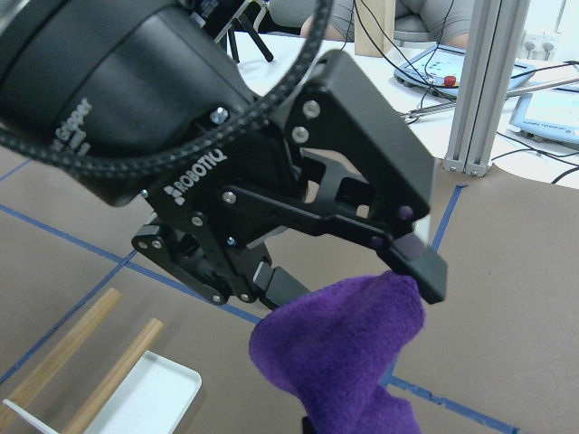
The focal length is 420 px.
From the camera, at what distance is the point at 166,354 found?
49.9 cm

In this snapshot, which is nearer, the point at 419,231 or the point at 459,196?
the point at 419,231

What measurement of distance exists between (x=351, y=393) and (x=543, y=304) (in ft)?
1.440

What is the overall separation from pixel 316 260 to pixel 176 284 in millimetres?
195

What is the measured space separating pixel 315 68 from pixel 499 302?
46.4 centimetres

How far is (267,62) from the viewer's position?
1339 mm

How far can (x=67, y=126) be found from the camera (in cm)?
13.3

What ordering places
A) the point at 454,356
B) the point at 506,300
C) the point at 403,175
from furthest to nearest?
the point at 506,300 → the point at 454,356 → the point at 403,175

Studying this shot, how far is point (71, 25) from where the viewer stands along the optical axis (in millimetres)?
124

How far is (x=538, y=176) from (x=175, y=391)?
751 mm

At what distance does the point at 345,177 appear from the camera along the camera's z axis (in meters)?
0.175

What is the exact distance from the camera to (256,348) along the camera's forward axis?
18.6 cm

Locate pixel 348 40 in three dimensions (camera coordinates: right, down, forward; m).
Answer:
(0.197, -0.595, 1.418)

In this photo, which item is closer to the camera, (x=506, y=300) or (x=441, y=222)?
(x=506, y=300)

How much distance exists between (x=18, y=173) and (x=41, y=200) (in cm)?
13.0

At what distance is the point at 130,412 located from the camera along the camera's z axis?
450 mm

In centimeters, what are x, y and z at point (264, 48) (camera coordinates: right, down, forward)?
(-8.2, -52.8, 131.9)

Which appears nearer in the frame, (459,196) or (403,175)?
(403,175)

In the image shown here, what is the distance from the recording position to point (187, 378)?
0.472m

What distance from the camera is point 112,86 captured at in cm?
13.0

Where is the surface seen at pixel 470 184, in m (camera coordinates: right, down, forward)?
(0.283, -0.048, 0.657)

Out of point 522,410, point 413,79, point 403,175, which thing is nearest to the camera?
point 403,175

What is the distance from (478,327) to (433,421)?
0.125 m
